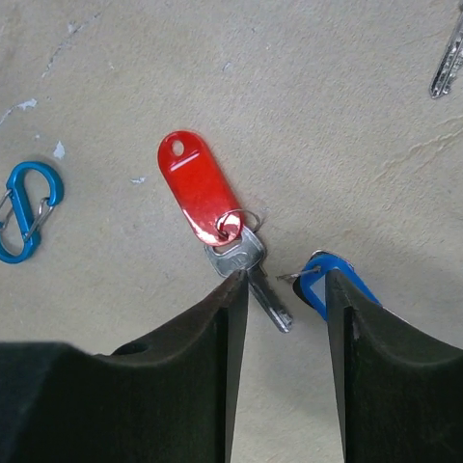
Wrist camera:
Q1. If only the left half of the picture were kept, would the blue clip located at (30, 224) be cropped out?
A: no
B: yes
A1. A

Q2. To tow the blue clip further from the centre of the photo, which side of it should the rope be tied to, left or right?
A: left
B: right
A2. A

